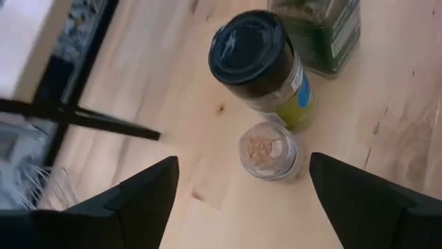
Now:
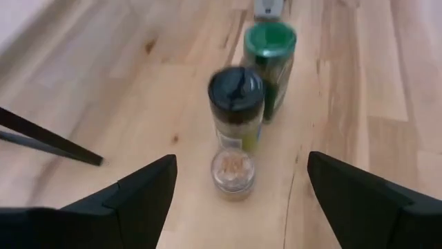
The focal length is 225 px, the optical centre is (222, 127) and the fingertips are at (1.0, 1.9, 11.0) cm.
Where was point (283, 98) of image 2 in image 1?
[357, 36]
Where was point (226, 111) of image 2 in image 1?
[235, 85]
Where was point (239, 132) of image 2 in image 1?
[267, 105]
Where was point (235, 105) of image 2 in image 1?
[244, 75]
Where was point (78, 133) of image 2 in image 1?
[142, 110]
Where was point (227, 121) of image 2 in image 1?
[246, 95]
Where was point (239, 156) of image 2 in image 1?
[269, 136]
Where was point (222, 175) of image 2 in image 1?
[249, 161]
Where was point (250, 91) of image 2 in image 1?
[263, 50]
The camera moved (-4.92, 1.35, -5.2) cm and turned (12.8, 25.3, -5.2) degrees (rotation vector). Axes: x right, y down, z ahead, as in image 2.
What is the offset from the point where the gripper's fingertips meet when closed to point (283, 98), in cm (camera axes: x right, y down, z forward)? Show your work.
Match in image 1: (357, 36)
Lens distortion: small
Corrected for the turn = (357, 36) rotated by (-12.8, -25.3, 5.2) degrees = (245, 105)
Disparity in x = 245 - 283 = -38 px
Pixels from centre = 245 - 222 = 23 px
Depth = (focal length * move right - pixels from centre * move ahead) / disparity = (225 * (-4.92) - 23 * (-5.2)) / (-38) = (-1107 - (-119.6)) / (-38) = -987.4 / (-38) = 26.0 cm
Right of the camera = (x - centre x) * depth / focal length = (283 - 222) * 26.0 / 225 = 7.0 cm
Down from the camera = (y - centre y) * depth / focal length = (98 - 127) * 26.0 / 225 = -3.4 cm
Offset = (right, down, depth) - fingertips = (7.0, -3.4, 26.0) - (1.0, 1.9, 11.0) = (6.0, -5.3, 15.0) cm
If I closed now, would that point be between the fingertips? no
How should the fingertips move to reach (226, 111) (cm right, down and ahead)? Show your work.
Match in image 1: (235, 85)
Lens distortion: small
Corrected for the turn = (235, 85) rotated by (-12.8, -25.3, 5.2) degrees = (133, 132)
Disparity in x = 133 - 226 = -93 px
Pixels from centre = 133 - 222 = -89 px
Depth = (focal length * move right - pixels from centre * move ahead) / disparity = (225 * (-4.92) - (-89) * (-5.2)) / (-93) = (-1107 - 462.8) / (-93) = -1569.8 / (-93) = 16.9 cm
Right of the camera = (x - centre x) * depth / focal length = (226 - 222) * 16.9 / 225 = 0.3 cm
Down from the camera = (y - centre y) * depth / focal length = (111 - 127) * 16.9 / 225 = -1.2 cm
Offset = (right, down, depth) - fingertips = (0.3, -1.2, 16.9) - (1.0, 1.9, 11.0) = (-0.7, -3.1, 5.9) cm
If I closed now, would that point be between the fingertips? no
